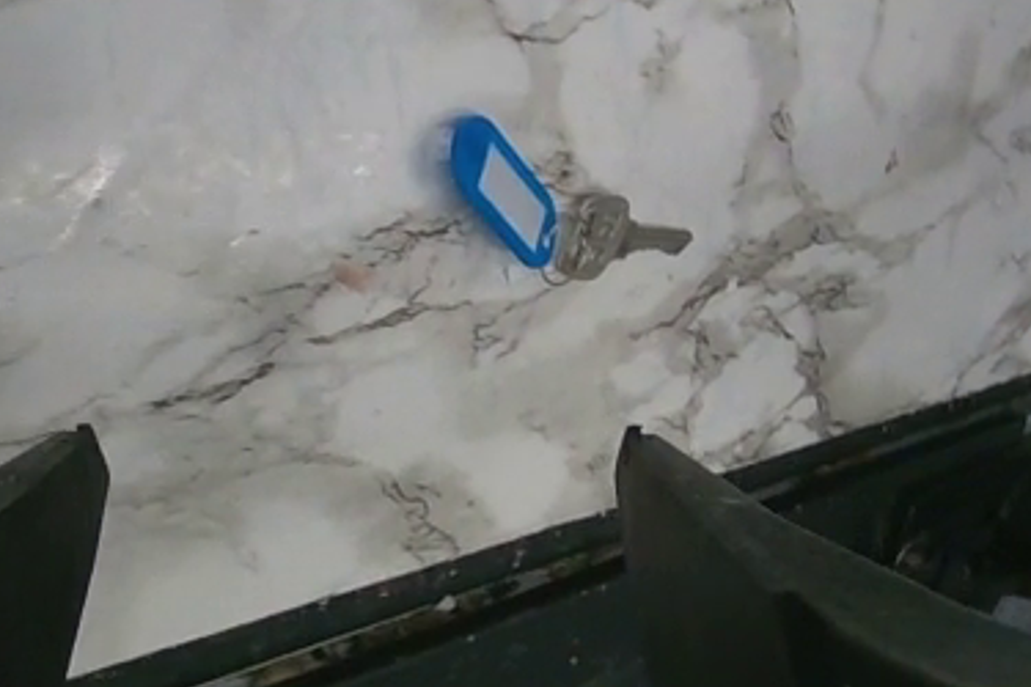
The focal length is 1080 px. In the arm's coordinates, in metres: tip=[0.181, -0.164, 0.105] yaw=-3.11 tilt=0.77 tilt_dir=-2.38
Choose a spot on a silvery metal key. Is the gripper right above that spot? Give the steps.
Silvery metal key: pixel (600, 234)
Where the gripper would land: (103, 275)
Offset right in the image ≈ 0.141 m
Offset up in the image ≈ -0.017 m (measured parallel to the ground, though from here the point appears above the landing spot)
Image right, in the arm's axes = (cos(yaw), sin(yaw)) = (cos(-3.11), sin(-3.11)) = (-1.000, -0.032)
Image up, in the arm's axes = (-sin(yaw), cos(yaw)) = (0.032, -1.000)
Move = offset right * image right + offset up * image up = 0.141 * (-1.000, -0.032) + (-0.017) * (0.032, -1.000) = (-0.142, 0.012) m
Target = tip + move = (0.181, -0.164) + (-0.142, 0.012) = (0.039, -0.152) m
Distance to move = sqrt((-0.142)^2 + 0.012^2) = 0.143 m
Lined up (within 0.02 m)? 0.143 >= 0.02, so no
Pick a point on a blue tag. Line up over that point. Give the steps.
Blue tag: pixel (490, 171)
Where the gripper would land: (103, 275)
Offset right in the image ≈ 0.095 m
Offset up in the image ≈ 0.008 m
Image right, in the arm's axes = (cos(yaw), sin(yaw)) = (cos(-3.11), sin(-3.11)) = (-1.000, -0.032)
Image up, in the arm's axes = (-sin(yaw), cos(yaw)) = (0.032, -1.000)
Move = offset right * image right + offset up * image up = 0.095 * (-1.000, -0.032) + 0.008 * (0.032, -1.000) = (-0.095, -0.011) m
Target = tip + move = (0.181, -0.164) + (-0.095, -0.011) = (0.086, -0.175) m
Distance to move = sqrt((-0.095)^2 + (-0.011)^2) = 0.096 m
Lined up to begin with (within 0.02 m)? 0.096 >= 0.02, so no
